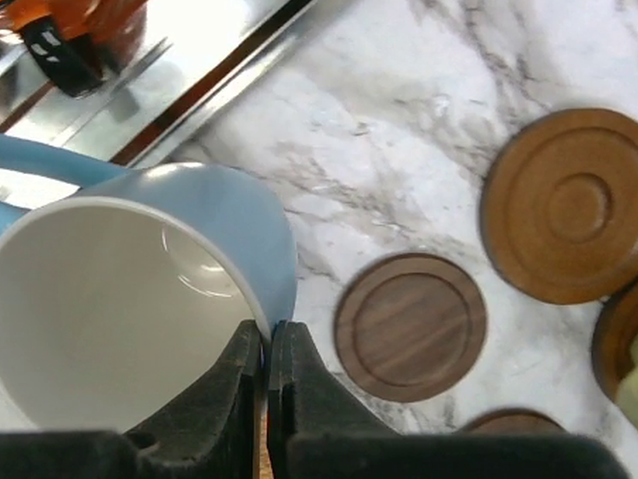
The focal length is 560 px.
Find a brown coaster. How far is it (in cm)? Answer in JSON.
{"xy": [575, 209], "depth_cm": 31.0}
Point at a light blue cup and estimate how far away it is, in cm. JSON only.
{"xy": [115, 290], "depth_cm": 19.2}
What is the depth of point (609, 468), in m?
0.033
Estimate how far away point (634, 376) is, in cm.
27.6
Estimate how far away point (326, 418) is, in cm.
8.1
